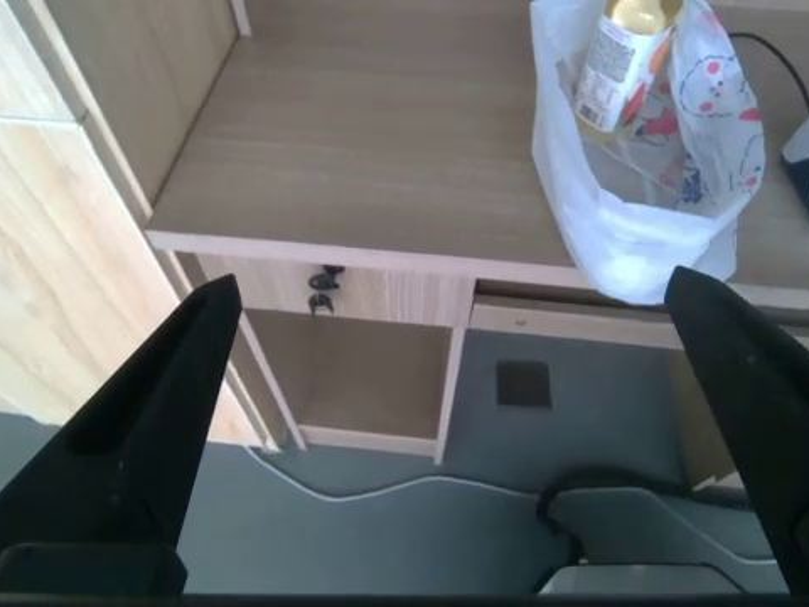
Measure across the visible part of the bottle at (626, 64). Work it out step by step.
True span ≈ 6.9 cm
Opposite edges: (588, 50), (656, 75)
Apparent span = √((656 − 588)² + (75 − 50)²) = 72 px
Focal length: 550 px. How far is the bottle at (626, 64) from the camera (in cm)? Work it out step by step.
Depth = focal length × true span / apparent span = 550 × 6.9 / 72 = 52.7 cm
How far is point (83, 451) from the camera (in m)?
0.082
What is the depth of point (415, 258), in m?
0.499
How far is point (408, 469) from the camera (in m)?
1.114
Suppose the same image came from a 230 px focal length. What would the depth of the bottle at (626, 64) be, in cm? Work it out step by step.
Depth = focal length × true span / apparent span = 230 × 6.9 / 72 = 22.0 cm
